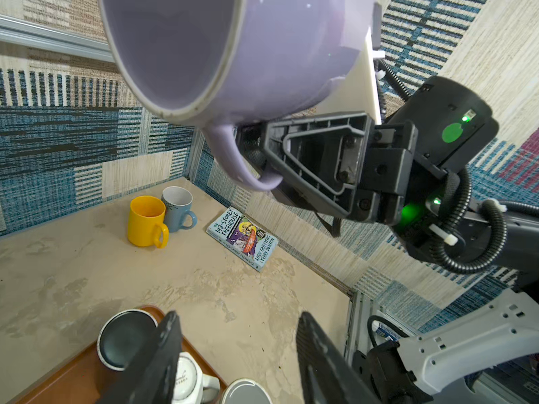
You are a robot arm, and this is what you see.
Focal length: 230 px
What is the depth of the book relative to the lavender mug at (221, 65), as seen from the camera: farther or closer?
farther

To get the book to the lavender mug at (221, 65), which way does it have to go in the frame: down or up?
up

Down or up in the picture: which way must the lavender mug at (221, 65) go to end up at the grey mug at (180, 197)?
down

